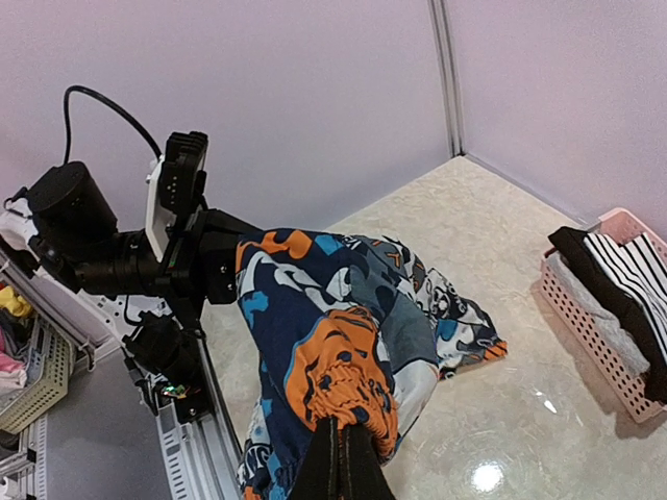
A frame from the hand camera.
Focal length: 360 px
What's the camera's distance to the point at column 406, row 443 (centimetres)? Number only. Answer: 40.7
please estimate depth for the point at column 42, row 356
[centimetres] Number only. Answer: 55.7
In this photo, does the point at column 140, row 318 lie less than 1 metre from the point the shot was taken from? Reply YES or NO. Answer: YES
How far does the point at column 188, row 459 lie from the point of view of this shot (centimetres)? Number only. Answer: 45.1
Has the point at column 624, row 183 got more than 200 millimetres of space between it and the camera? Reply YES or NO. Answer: YES
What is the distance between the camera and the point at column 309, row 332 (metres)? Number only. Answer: 0.120
